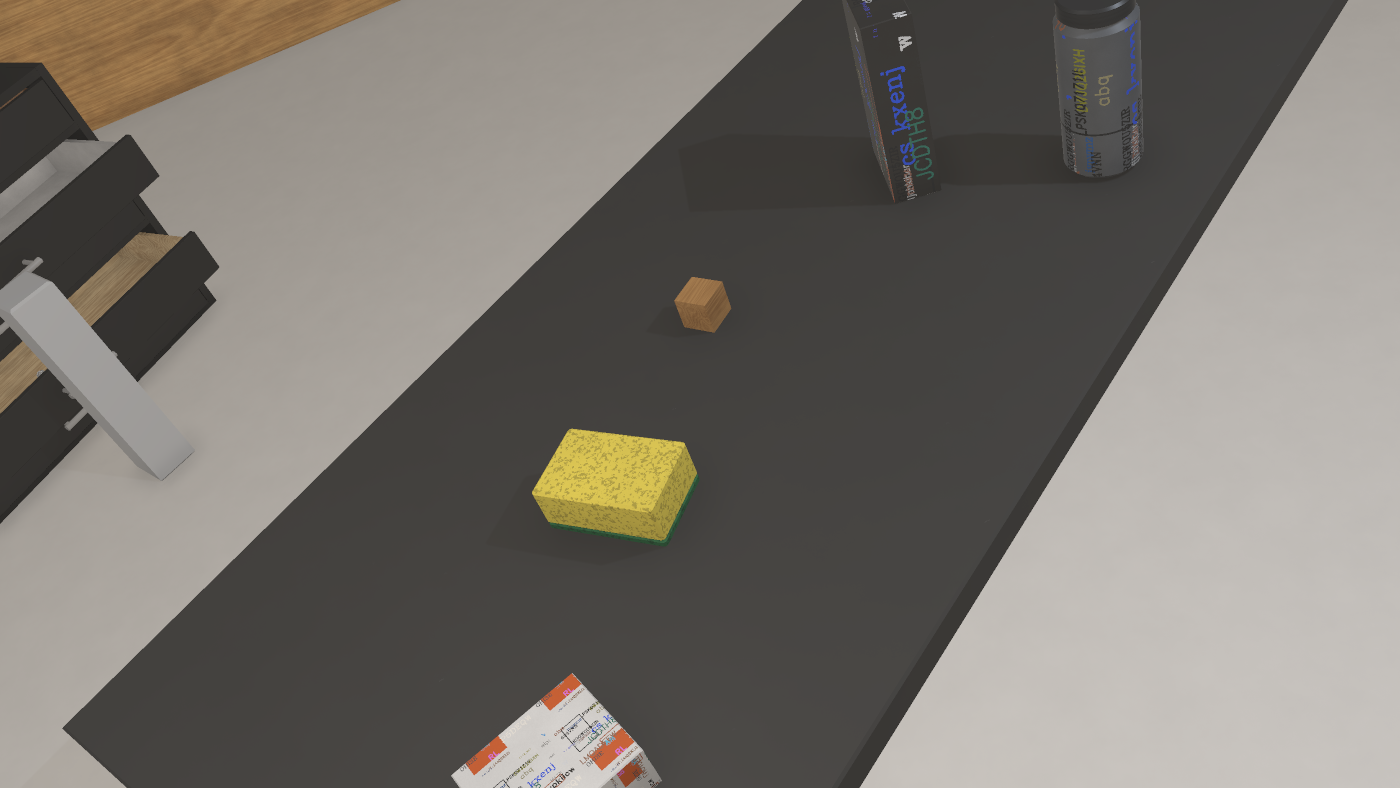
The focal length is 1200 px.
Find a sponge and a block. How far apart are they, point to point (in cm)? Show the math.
Sponge: at (617, 486), depth ~ 81.2 cm
Block: at (703, 304), depth ~ 94.1 cm
Difference in the image plane ~ 14.5 cm
Depth difference = 94.1 - 81.2 = 12.9 cm
Total distance = sqrt(difference in the image plane**2 + depth difference**2) = sqrt(14.5**2 + 12.9**2) = 19.4 cm
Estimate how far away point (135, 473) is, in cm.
207.3
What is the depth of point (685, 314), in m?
0.960
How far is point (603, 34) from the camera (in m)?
2.748
